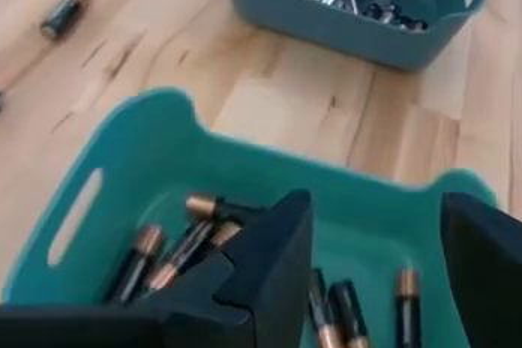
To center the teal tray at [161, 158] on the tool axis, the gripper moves 107 millimeters to the left and 50 millimeters down.
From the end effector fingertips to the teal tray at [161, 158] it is 192 millimeters.
